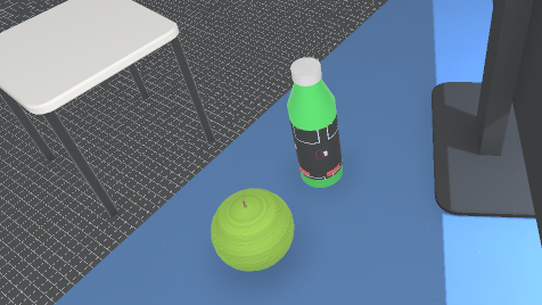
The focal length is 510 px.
Question: What is the Euclidean distance between the bottle located at (314, 125) and pixel (508, 55) in millimetres?
Answer: 209

Question: Give me the depth of the bottle located at (314, 125). Use millimetres.
Answer: 535

Question: depth from camera for pixel (528, 223)
Use millimetres.
Answer: 525

Question: I wonder if pixel (471, 196) is further away from the camera than pixel (508, 55). Write 1 for yes and 0 for no.
Answer: 1

Question: Depth of pixel (297, 117) from the viewer in millimetres?
Answer: 533

Question: Determine whether pixel (240, 262) is located at a distance greater than 200 millimetres from the camera. Write 1 for yes and 0 for no.
Answer: 1

